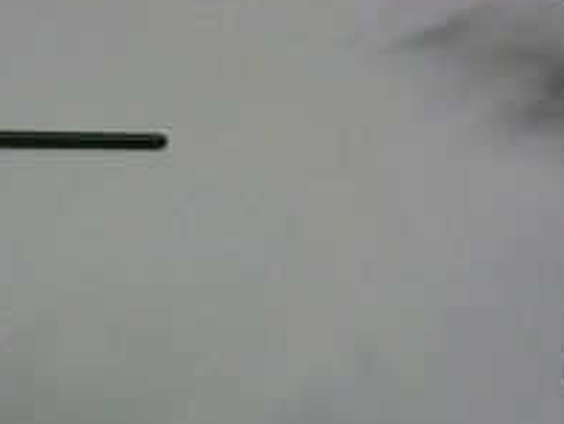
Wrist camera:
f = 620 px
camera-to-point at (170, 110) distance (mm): 273
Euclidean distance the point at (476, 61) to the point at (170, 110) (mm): 228
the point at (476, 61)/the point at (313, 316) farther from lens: point at (476, 61)
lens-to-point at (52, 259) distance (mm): 189
